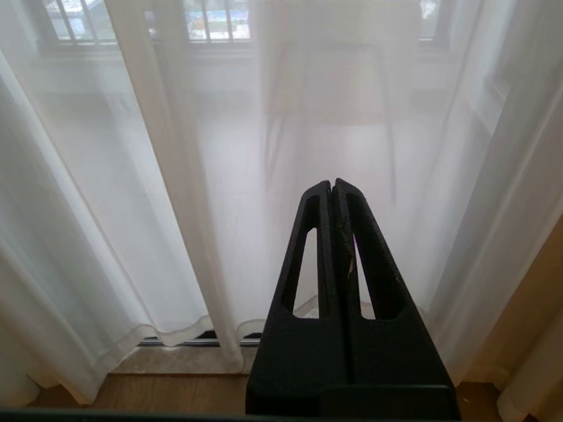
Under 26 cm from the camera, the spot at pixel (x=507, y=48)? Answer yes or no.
no
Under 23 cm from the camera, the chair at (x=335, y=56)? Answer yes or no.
no
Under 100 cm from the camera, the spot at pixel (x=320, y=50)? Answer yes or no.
yes
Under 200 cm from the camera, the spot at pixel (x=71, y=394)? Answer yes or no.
yes
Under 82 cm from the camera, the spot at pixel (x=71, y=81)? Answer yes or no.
yes
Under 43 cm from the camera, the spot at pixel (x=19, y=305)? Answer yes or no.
no
